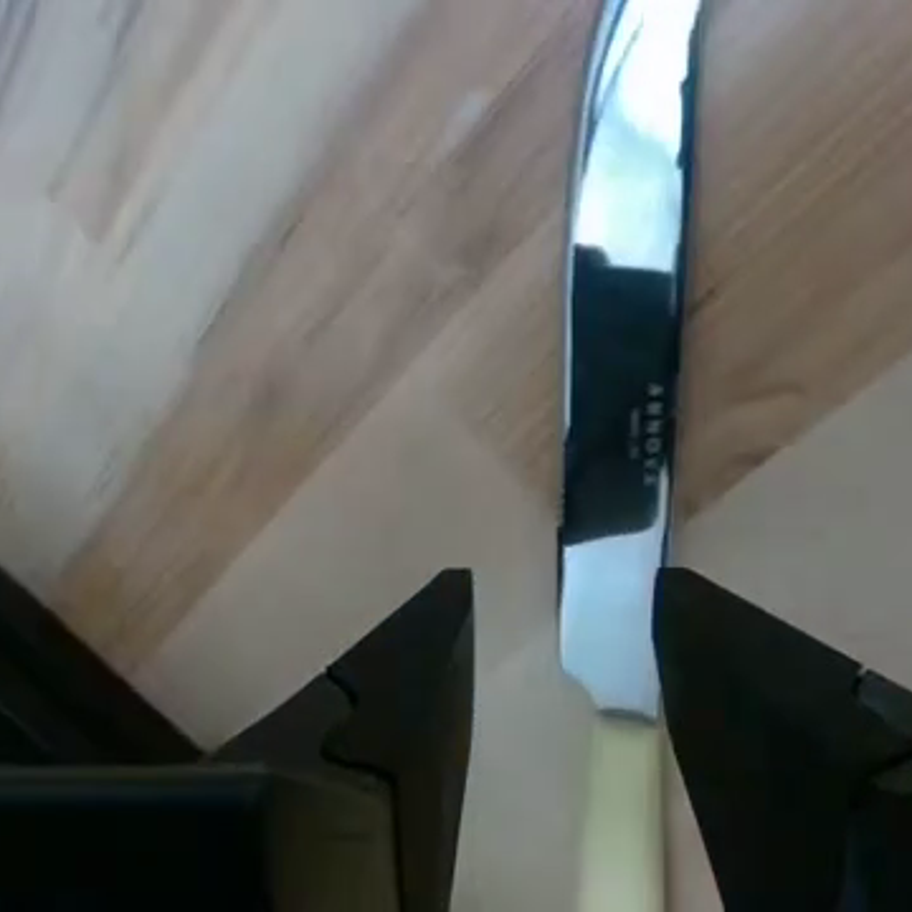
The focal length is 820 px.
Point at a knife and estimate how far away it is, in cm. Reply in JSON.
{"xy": [629, 176], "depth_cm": 10.2}
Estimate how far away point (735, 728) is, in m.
0.08
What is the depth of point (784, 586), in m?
0.12
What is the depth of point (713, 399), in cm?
11.0
